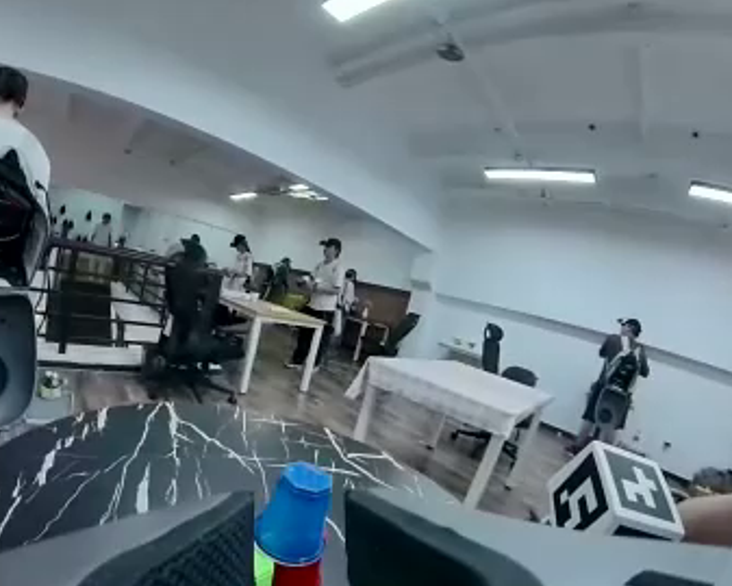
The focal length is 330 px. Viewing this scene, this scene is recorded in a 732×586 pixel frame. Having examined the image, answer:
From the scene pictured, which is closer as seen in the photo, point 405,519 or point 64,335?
point 405,519

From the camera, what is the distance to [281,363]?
3.801 metres

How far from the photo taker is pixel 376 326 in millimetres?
5299

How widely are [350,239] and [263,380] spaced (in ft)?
11.073

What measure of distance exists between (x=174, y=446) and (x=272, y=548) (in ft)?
1.067

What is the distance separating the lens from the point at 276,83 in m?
2.858

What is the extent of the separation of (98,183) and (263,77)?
3.302 meters

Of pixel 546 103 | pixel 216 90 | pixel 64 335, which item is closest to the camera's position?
pixel 64 335

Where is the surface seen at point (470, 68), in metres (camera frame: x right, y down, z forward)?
(0.971, -1.980, 2.679)

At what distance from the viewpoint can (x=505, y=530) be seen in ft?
0.207

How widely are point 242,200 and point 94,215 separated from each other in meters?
2.607

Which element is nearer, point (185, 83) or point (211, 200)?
point (185, 83)

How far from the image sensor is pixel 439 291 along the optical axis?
5.168 metres

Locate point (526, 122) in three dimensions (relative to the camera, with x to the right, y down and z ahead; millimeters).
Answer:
(1789, -1866, 3393)

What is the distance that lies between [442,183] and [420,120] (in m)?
1.575

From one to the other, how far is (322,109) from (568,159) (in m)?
2.943

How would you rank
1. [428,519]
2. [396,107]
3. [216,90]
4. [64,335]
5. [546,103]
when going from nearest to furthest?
[428,519], [64,335], [216,90], [546,103], [396,107]

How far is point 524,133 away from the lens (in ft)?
11.763

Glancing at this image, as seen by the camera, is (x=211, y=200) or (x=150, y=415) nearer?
(x=150, y=415)

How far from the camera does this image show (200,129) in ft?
7.702

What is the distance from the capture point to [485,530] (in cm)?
6.3

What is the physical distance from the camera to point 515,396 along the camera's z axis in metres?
1.727

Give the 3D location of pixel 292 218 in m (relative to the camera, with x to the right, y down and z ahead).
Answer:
(-1.242, -1.317, 5.559)
